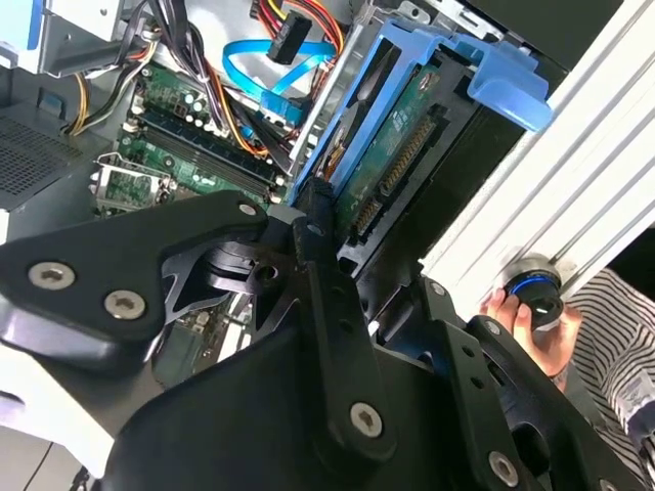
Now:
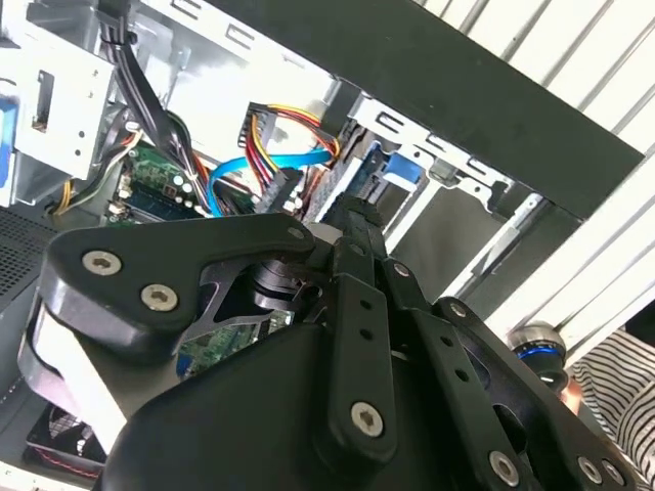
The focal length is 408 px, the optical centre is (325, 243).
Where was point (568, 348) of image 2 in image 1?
[563, 282]
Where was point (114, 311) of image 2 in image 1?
on the gripper
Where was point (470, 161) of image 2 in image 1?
[463, 11]
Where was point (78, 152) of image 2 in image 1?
[104, 14]
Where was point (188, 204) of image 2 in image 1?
[198, 123]
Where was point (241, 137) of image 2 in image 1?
[252, 8]
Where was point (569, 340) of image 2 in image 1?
[564, 273]
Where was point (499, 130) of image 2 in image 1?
out of view
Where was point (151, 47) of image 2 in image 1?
out of view
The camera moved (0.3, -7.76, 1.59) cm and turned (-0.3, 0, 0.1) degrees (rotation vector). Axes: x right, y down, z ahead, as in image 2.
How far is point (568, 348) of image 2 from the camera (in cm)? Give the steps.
Match in image 1: (563, 282)
Lens distortion: small
Corrected for the turn = (563, 282) rotated by (0.3, 0, -0.1) degrees = (563, 279)
Shift in y = 279 − 348 = -69 px
Pixels from centre = 279 − 243 = 36 px
Depth = (focal length × move down − pixels from centre × move ahead) / shift = (408 × (-7.76) − 36 × 1.59) / (-69) = (-3166.08 − 57.24) / (-69) = -3223.32 / (-69) = 46.7 cm
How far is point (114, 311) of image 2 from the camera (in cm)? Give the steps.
Match in image 1: it moves with the camera, so can't triangulate
Estimated depth ≈ 6.5 cm
